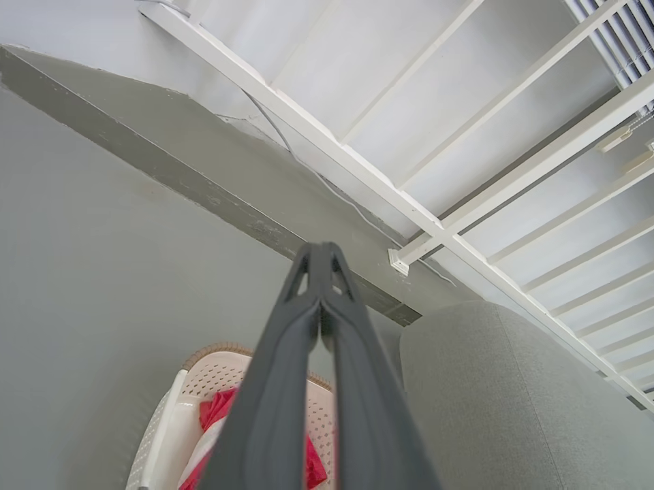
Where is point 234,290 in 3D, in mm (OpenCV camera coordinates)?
(-183, 91, 650)

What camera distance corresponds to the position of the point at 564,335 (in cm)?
117.0

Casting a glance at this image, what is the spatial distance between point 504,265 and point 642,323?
545 mm

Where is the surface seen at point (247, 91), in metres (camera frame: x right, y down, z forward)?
(-0.165, -0.321, 0.673)

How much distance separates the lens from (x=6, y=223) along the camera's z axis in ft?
1.438

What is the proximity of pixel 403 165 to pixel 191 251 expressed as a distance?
71.7cm

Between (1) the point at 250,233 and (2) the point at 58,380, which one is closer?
(2) the point at 58,380

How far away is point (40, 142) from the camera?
0.537 metres

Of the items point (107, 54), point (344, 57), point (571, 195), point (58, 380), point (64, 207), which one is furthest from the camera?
point (571, 195)

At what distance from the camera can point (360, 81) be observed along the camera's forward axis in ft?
2.957

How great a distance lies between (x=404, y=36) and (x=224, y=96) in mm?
483

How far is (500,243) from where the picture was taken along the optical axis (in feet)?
3.878

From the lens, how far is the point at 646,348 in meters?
1.284

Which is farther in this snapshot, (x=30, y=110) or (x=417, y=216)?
(x=417, y=216)

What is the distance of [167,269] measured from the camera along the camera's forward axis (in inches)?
22.73

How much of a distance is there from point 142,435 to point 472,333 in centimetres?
55.1

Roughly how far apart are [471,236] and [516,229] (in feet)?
0.477

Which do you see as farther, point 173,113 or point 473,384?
point 173,113

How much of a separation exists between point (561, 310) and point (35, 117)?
1513 millimetres

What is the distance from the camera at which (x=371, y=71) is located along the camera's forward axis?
88.4 centimetres

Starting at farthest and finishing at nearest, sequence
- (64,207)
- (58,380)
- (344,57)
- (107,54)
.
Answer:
(344,57) > (107,54) > (64,207) > (58,380)

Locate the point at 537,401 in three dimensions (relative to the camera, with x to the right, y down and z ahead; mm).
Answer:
(316, 235, 513)

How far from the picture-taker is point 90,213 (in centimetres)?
53.4
